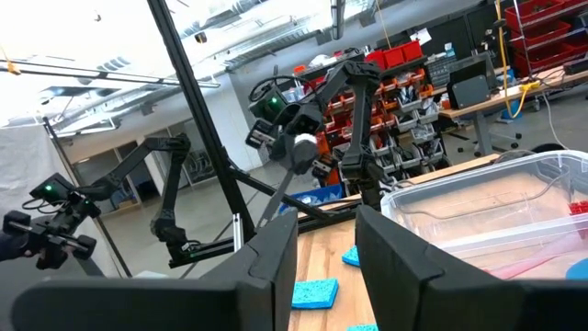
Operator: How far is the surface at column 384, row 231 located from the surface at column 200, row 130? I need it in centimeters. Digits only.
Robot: 76.8
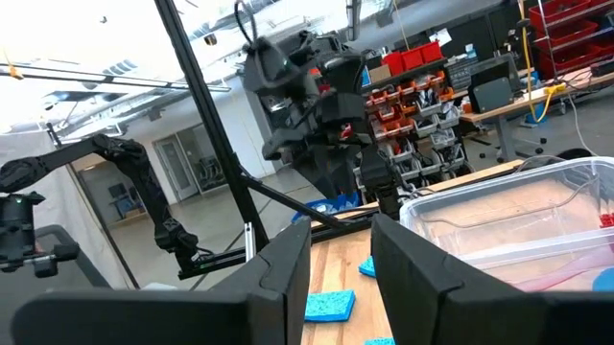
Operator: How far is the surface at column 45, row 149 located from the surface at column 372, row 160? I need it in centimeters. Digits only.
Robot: 254.6
